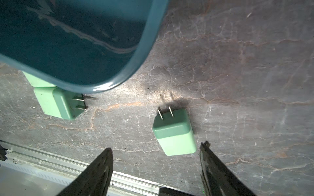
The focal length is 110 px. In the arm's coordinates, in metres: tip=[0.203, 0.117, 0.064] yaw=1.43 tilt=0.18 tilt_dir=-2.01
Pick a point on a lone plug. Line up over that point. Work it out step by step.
Lone plug: at (175, 134)
Where the gripper would land: (160, 132)
Error right in the image ≈ 0.016 m
Error up in the image ≈ -0.001 m
Image right, in the arm's axes = (cos(yaw), sin(yaw)) = (cos(1.43), sin(1.43)) = (0.140, 0.990)
Image up, in the arm's axes = (-sin(yaw), cos(yaw)) = (-0.990, 0.140)
Move = error right · image right + error up · image up = 0.016 · (0.140, 0.990) + (-0.001) · (-0.990, 0.140) = (0.003, 0.016) m
New position = tip + move = (0.203, 0.117) + (0.003, 0.016) = (0.206, 0.133) m
Length of the move = √(0.003² + 0.016²) = 0.016 m
Lined up to begin with (within 0.02 m)? 0.016 < 0.02, so yes
